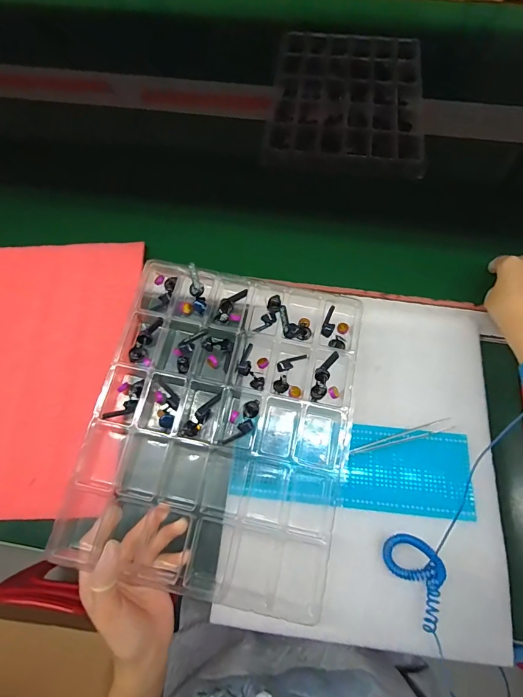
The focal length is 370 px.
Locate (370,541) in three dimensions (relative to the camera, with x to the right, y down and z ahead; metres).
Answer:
(0.107, 0.188, 0.363)

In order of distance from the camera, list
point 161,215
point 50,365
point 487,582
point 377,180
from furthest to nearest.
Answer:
point 161,215
point 377,180
point 50,365
point 487,582

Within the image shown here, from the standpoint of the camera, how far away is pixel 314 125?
56.5 centimetres

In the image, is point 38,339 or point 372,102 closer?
point 38,339

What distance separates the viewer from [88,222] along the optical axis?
0.839 metres

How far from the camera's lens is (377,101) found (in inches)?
22.91

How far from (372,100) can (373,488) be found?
1.880 ft

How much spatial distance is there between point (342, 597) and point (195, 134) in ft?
2.905

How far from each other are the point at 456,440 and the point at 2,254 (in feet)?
1.992

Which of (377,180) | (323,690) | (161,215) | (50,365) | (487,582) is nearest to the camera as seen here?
(323,690)

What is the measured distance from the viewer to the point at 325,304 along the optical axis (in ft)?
1.259

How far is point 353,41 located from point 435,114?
0.206 meters

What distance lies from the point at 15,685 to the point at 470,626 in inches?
25.19

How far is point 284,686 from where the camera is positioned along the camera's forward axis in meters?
0.313

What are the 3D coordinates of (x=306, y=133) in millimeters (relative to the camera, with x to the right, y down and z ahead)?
(68, -322, 556)

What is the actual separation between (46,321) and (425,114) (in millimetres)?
627

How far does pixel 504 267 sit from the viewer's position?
40.8 centimetres

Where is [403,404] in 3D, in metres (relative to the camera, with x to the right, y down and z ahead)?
(0.162, 0.064, 0.423)

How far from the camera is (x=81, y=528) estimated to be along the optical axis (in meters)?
0.338

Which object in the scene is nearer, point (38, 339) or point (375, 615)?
point (375, 615)

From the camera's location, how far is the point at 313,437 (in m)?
0.360

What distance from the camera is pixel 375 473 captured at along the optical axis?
38.2 cm

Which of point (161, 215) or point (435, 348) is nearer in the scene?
point (435, 348)
